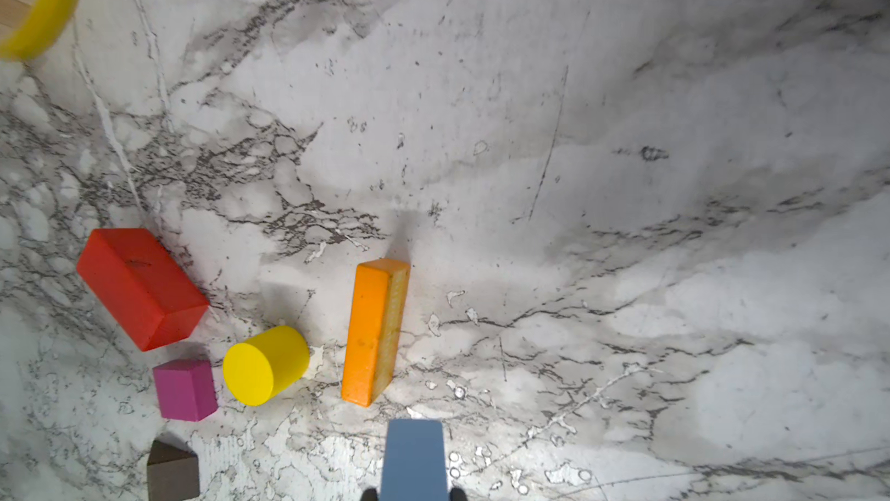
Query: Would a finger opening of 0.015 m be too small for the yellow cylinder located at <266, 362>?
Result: Yep
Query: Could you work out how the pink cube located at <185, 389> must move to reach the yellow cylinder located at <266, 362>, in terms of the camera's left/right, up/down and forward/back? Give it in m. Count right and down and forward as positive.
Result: 0.064, -0.021, -0.042
